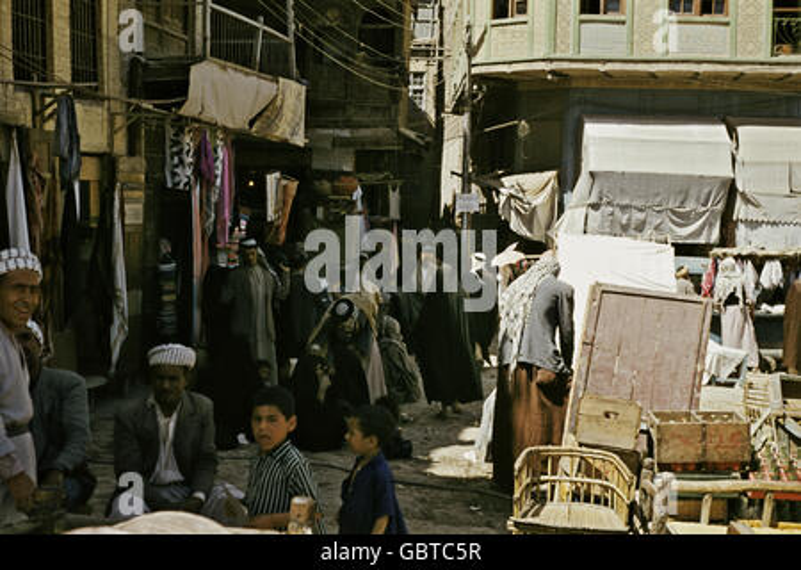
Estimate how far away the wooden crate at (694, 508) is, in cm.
704.7
